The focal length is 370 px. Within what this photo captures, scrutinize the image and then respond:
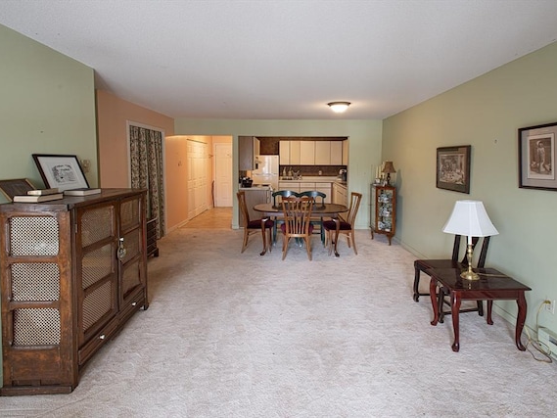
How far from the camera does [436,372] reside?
2.43m

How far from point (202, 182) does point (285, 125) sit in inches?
132

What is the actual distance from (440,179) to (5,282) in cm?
447

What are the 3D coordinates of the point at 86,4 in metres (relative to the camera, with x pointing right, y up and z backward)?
(-1.09, 1.16, -2.11)

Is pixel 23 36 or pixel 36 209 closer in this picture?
pixel 36 209

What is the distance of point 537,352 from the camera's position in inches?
105

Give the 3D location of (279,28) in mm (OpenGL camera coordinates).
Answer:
(9, 1195, -2434)

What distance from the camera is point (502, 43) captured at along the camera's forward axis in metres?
2.70

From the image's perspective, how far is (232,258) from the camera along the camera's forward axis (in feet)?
17.7

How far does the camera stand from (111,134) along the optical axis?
4911 mm

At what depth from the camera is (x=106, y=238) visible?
2.66m

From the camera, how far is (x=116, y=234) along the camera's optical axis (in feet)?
9.19

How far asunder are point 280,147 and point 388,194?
3.90 metres

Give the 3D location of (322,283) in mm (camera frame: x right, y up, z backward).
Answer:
(518, -869, -4277)

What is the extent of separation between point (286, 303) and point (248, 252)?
7.24ft

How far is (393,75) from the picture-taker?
3703 mm

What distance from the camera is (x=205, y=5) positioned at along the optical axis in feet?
6.91

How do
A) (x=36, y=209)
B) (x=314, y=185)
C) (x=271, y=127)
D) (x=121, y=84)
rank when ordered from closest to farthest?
1. (x=36, y=209)
2. (x=121, y=84)
3. (x=271, y=127)
4. (x=314, y=185)

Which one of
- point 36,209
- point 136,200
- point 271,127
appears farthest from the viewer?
point 271,127

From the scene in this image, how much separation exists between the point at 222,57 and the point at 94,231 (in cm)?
174

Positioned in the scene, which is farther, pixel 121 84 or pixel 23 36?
pixel 121 84

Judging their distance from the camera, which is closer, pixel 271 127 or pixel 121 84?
pixel 121 84

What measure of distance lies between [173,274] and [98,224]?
2195 mm
